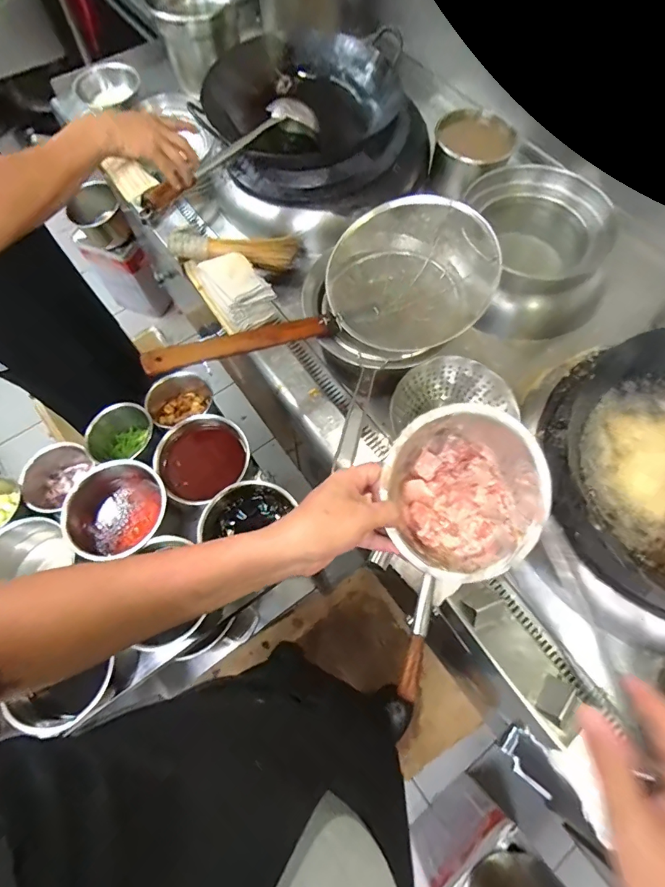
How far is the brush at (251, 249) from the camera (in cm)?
96.1
